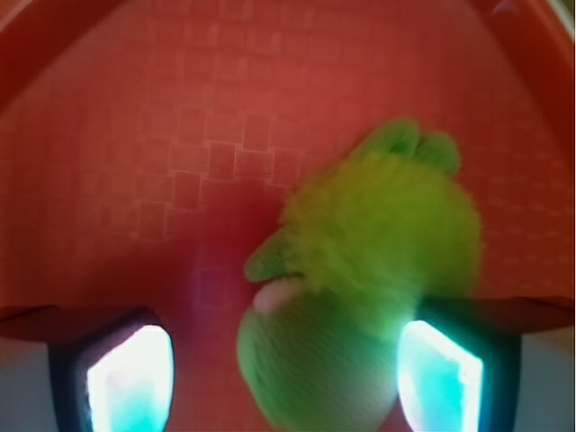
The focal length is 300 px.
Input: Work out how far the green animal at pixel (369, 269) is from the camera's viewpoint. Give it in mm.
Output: 53
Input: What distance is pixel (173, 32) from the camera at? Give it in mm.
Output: 74
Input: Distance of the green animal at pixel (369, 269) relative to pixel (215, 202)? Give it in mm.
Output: 42
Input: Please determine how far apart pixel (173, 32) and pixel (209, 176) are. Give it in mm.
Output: 38
